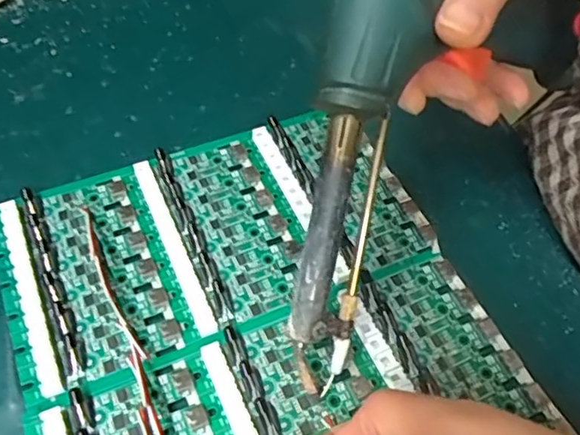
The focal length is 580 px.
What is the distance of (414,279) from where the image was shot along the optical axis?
0.268m

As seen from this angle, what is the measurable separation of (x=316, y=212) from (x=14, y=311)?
13.6cm

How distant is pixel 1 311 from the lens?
9.74 inches

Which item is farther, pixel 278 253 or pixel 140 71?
pixel 140 71

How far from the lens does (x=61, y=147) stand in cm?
30.2

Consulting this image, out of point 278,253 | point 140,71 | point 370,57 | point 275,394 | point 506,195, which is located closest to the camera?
point 370,57

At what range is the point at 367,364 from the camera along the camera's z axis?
243 mm

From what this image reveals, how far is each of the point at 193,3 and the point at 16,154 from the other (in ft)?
0.496

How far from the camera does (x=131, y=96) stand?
0.326 meters

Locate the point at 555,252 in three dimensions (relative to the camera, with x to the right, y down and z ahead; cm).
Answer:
(12.7, 1.7, 28.0)

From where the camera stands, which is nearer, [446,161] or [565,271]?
[565,271]

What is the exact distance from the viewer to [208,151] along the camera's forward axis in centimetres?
30.2

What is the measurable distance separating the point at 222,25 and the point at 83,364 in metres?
0.227

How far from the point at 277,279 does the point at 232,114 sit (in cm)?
10.9

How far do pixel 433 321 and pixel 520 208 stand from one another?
3.29 inches

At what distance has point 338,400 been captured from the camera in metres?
0.233

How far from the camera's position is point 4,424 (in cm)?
22.2

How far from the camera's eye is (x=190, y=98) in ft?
1.076

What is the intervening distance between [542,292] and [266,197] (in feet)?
0.446

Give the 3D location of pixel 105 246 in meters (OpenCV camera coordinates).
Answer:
(-0.084, 0.013, 0.266)

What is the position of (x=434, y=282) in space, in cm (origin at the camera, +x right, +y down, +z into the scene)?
(6.6, 3.0, 26.8)

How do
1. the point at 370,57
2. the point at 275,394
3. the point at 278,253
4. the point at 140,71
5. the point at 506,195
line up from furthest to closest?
the point at 140,71 > the point at 506,195 > the point at 278,253 > the point at 275,394 > the point at 370,57

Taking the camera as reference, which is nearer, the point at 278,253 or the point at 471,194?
the point at 278,253
